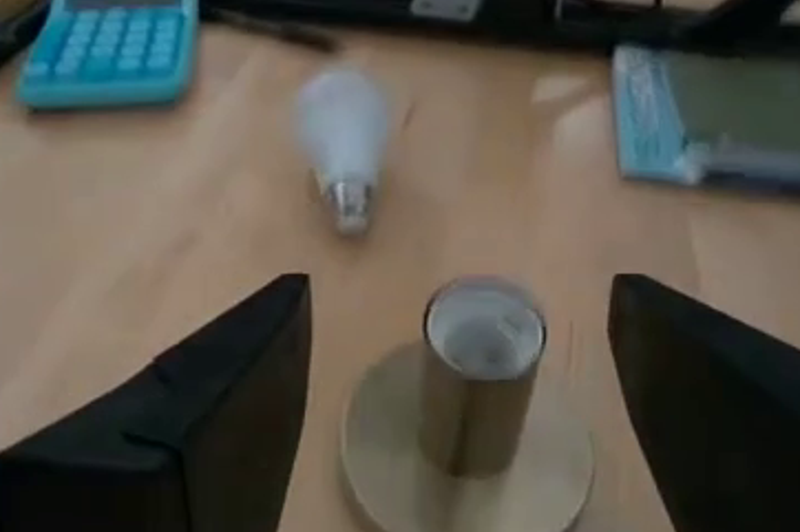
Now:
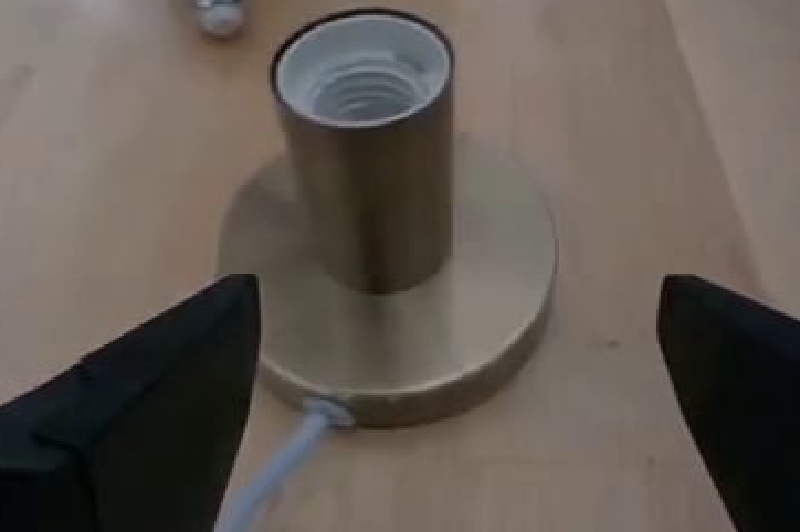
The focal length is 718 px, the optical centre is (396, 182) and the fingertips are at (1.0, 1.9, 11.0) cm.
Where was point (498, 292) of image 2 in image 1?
[545, 495]
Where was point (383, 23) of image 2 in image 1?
[502, 299]
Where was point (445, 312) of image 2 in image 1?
[504, 502]
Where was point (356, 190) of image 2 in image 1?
[462, 406]
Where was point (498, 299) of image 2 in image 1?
[544, 500]
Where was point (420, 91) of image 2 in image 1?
[519, 349]
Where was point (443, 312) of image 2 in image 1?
[502, 502]
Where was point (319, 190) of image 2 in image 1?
[435, 398]
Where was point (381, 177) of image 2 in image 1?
[483, 404]
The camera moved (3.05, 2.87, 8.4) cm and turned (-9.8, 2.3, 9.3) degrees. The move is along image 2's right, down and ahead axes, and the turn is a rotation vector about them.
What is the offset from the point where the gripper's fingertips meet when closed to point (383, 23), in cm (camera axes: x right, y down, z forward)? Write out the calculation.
Match in image 1: (502, 299)
Lens distortion: small
Corrected for the turn = (502, 299) rotated by (9.8, -2.3, -9.3) degrees = (479, 159)
Disparity in y = 159 - 23 = 136 px
Pixels from centre = 159 - 182 = -23 px
Depth = (focal length · move down - pixels from centre · move ahead) / disparity = (718 · 2.87 - (-23) · 8.4) / 136 = (2060.66 - (-193.2)) / 136 = 2253.86 / 136 = 16.6 cm
Right of the camera = (x - centre x) · depth / focal length = (383 - 396) · 16.6 / 718 = -0.3 cm
Down from the camera = (y - centre y) · depth / focal length = (23 - 182) · 16.6 / 718 = -3.7 cm
Offset = (right, down, depth) - fingertips = (-0.3, -3.7, 16.6) - (1.0, 1.9, 11.0) = (-1.3, -5.6, 5.6) cm
Would the fingertips close on that exact spot? no
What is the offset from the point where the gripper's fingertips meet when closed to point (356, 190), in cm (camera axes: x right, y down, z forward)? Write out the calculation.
Match in image 1: (462, 406)
Lens distortion: small
Corrected for the turn = (462, 406) rotated by (9.8, -2.3, -9.3) degrees = (455, 266)
Disparity in x = 455 - 356 = 99 px
Pixels from centre = 455 - 396 = 59 px
Depth = (focal length · move right - pixels from centre · move ahead) / disparity = (718 · 3.05 - 59 · 8.4) / 99 = (2189.9 - 495.6) / 99 = 1694.3 / 99 = 17.1 cm
Right of the camera = (x - centre x) · depth / focal length = (356 - 396) · 17.1 / 718 = -1.0 cm
Down from the camera = (y - centre y) · depth / focal length = (190 - 182) · 17.1 / 718 = 0.2 cm
Offset = (right, down, depth) - fingertips = (-1.0, 0.2, 17.1) - (1.0, 1.9, 11.0) = (-2.0, -1.7, 6.1) cm
Would the fingertips close on that exact spot? no
